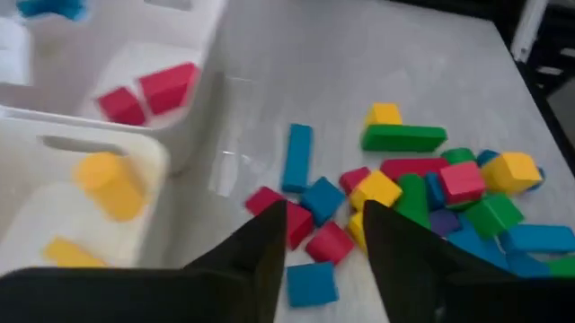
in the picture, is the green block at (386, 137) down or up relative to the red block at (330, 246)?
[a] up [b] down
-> a
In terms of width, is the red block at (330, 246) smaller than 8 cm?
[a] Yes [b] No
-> a
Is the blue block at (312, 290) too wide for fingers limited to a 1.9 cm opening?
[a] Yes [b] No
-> a
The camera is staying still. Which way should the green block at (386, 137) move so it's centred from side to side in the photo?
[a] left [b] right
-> a
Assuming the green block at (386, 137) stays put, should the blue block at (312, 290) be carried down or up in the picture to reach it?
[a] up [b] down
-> a
